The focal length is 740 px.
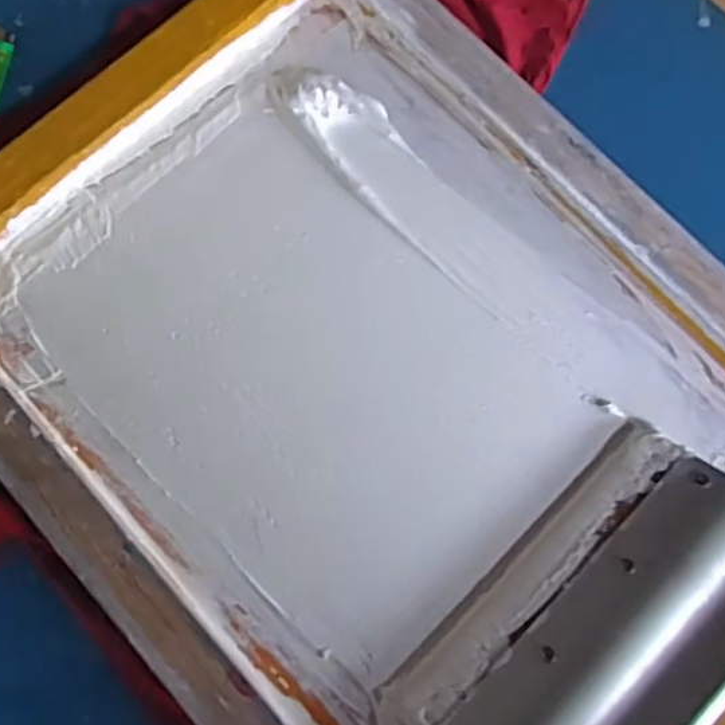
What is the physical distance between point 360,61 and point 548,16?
0.149m

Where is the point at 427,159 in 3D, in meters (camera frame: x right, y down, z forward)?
(0.046, -0.153, 0.564)

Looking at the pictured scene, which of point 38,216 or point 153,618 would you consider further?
point 38,216

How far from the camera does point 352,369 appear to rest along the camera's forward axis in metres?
0.542

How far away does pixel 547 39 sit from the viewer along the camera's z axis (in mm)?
593

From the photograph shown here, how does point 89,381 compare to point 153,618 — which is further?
point 89,381

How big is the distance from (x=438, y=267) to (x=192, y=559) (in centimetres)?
27.0

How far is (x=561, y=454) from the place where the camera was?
527mm

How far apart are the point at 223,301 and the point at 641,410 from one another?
30.6cm

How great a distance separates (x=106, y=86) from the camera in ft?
1.730

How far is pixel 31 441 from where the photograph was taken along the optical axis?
0.476 meters

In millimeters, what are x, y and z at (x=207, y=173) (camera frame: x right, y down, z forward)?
(-120, -143, 556)

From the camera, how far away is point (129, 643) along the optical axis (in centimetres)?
45.8

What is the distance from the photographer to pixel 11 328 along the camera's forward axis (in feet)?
1.711

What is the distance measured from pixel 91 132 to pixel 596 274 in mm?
385

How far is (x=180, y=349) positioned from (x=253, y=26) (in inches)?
9.96

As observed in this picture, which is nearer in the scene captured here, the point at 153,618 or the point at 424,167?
the point at 153,618

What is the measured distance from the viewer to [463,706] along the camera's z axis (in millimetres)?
464

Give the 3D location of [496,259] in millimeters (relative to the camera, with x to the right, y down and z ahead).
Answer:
(95, -75, 555)

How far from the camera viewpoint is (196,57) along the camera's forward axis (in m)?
0.547

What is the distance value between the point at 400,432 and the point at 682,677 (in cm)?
22.6
